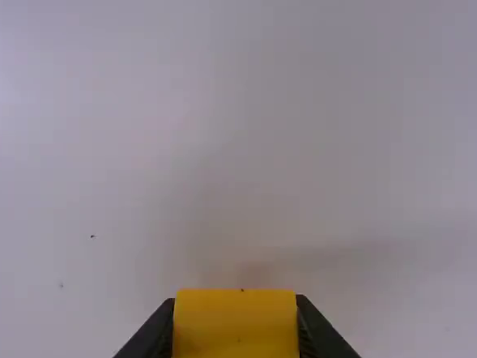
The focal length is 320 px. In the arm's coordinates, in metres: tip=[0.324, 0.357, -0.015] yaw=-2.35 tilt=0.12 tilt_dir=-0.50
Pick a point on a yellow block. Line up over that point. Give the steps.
Yellow block: at (236, 349)
Going straight down, the gripper lands at: (238, 314)
Offset right in the picture ≈ 0.001 m
Offset up in the picture ≈ 0.005 m, ignoring height (the point only appears below the landing spot because of the viewpoint)
Picture right, in the arm's axes = (cos(yaw), sin(yaw)) = (cos(-2.35), sin(-2.35)) = (-0.703, -0.711)
Picture up, in the arm's axes = (-sin(yaw), cos(yaw)) = (0.711, -0.703)
Move = offset right × picture right + offset up × picture up = 0.001 × (-0.703, -0.711) + 0.005 × (0.711, -0.703) = (0.003, -0.004) m
Goal = tip + move = (0.324, 0.357) + (0.003, -0.004) = (0.327, 0.353) m
Distance to move = √(0.003² + (-0.004)²) = 0.005 m
Lined up before the move (within 0.02 m)? 0.005 < 0.02, so yes
